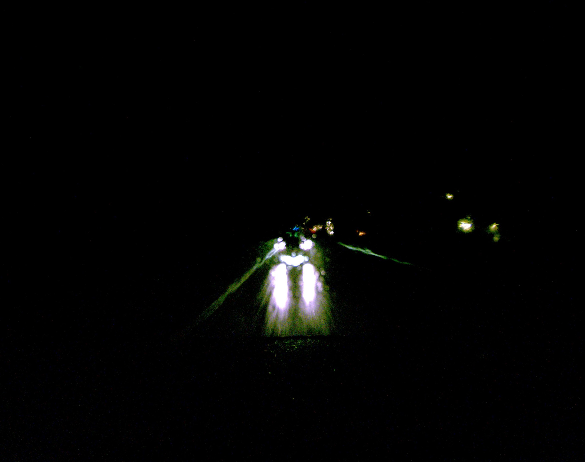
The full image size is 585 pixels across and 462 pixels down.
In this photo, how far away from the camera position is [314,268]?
29.9 feet

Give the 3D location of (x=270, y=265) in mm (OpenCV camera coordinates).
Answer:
(-1169, 1615, 10294)

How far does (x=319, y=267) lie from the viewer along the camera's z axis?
30.1ft

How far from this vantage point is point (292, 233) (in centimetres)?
1237

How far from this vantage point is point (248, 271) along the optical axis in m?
8.15

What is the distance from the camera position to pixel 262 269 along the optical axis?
9.12 metres

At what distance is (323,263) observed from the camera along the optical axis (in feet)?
33.5

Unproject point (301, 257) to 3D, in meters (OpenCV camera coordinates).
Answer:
(0.39, 1.25, 10.67)

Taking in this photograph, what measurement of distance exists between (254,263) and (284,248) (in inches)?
74.4

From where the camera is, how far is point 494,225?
70437mm

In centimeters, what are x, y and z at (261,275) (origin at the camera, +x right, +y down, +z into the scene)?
(-122, 163, 787)

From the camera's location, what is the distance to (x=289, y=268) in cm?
1069

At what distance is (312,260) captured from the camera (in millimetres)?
11345

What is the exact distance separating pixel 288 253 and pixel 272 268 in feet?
5.41

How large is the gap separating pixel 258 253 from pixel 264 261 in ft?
8.09
